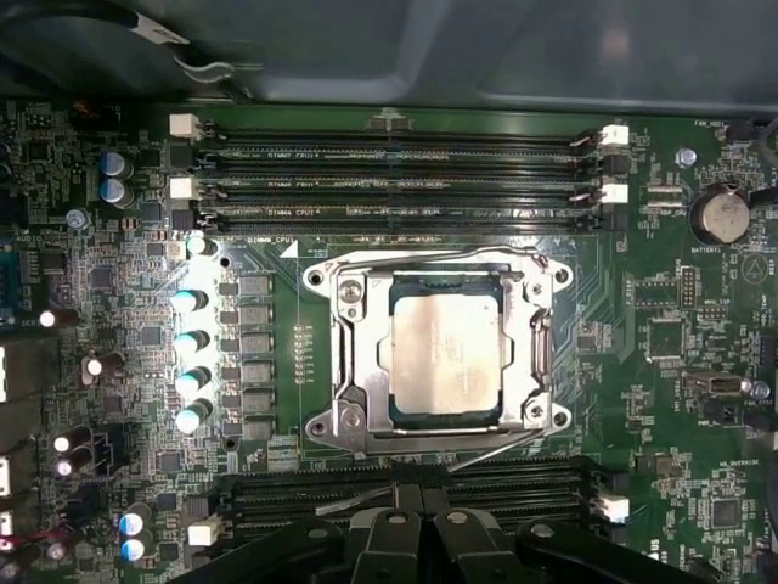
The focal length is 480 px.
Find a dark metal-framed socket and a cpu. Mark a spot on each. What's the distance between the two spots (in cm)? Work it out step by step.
Dark metal-framed socket: at (347, 365), depth ≈ 17.7 cm
Cpu: at (443, 359), depth ≈ 17.7 cm
Difference in the image plane ≈ 3.5 cm
Depth difference = 17.7 − 17.7 = 0.0 cm
Straight-line distance = √(difference in the image plane² + depth difference²) = √(3.5² + 0.0²) = 3.5 cm
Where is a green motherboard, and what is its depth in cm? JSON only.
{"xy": [658, 352], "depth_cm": 19.5}
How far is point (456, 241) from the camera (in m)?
0.18
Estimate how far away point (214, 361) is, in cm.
17.6
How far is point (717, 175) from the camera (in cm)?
19.5
